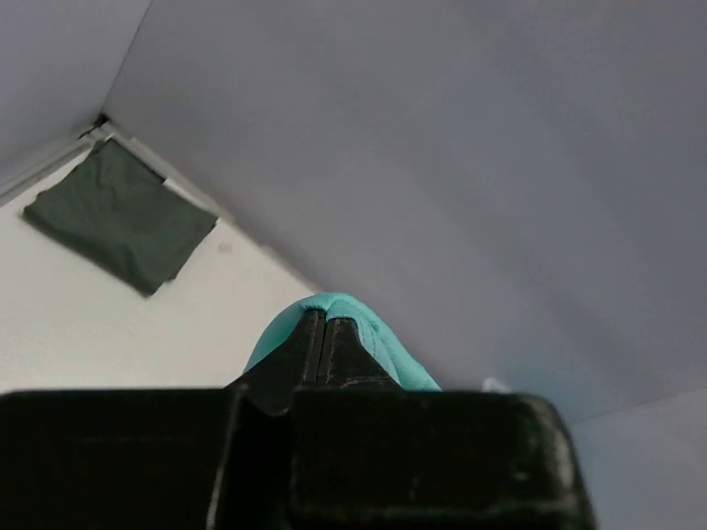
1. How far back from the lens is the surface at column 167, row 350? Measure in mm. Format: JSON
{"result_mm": 618}
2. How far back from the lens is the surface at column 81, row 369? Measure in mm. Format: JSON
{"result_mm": 532}
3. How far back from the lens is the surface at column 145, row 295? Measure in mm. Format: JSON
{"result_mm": 634}
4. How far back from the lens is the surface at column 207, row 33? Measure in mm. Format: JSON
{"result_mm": 645}
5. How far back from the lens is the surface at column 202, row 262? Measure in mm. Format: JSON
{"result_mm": 735}
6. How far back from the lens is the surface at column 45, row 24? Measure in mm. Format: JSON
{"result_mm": 467}
